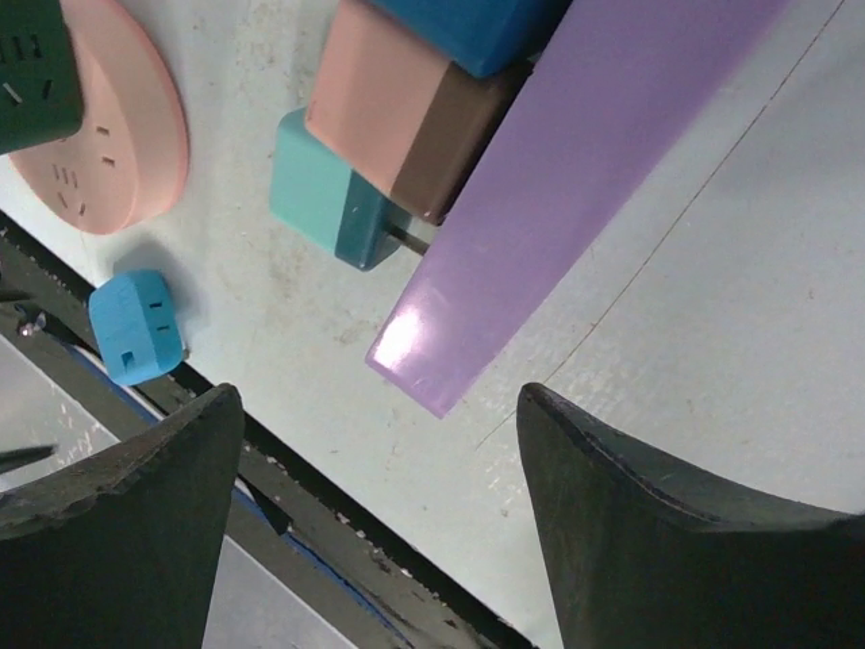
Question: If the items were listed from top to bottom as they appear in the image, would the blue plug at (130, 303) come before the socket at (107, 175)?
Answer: No.

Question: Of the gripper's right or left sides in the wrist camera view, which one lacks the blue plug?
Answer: Right.

